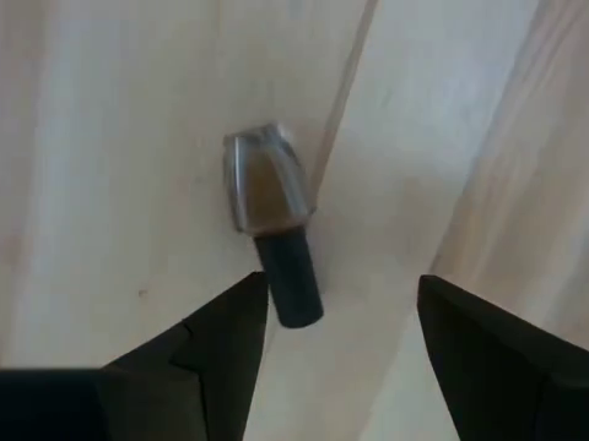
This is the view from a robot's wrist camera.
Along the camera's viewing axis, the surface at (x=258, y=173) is 114 millimeters out.
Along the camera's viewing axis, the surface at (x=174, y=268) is 137 millimeters out.
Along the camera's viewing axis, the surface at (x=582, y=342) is 133 millimeters out.
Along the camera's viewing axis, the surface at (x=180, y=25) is 118 millimeters out.
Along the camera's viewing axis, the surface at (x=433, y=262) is 130 millimeters out.
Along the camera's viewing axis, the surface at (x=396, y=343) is 138 millimeters out.
